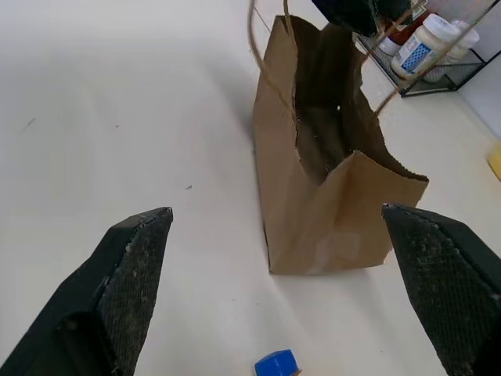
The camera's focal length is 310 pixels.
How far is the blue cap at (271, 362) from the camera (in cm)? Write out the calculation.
True span ≈ 2.9 cm
Endpoints: (257, 362), (296, 362)
Span in the image = 296 − 257 = 39 px
Distance from the camera = focal length × true span ÷ span in the image = 310 × 2.9 ÷ 39 = 23.1 cm
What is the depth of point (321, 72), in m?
0.351
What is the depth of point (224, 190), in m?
0.310
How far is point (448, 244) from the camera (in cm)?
7.0
